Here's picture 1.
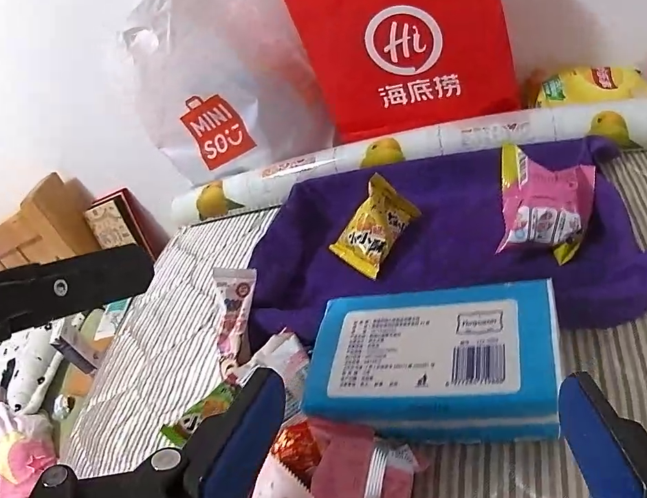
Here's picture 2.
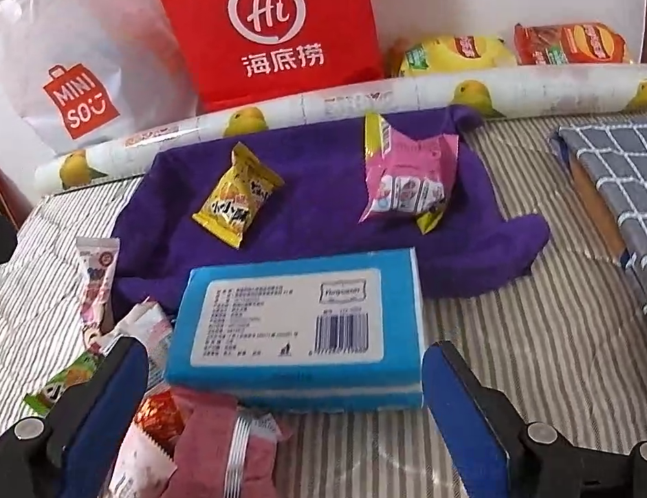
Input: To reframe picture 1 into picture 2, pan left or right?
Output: Right.
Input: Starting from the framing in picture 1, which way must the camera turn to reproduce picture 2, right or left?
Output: Right.
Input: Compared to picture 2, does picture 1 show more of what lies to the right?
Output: No.
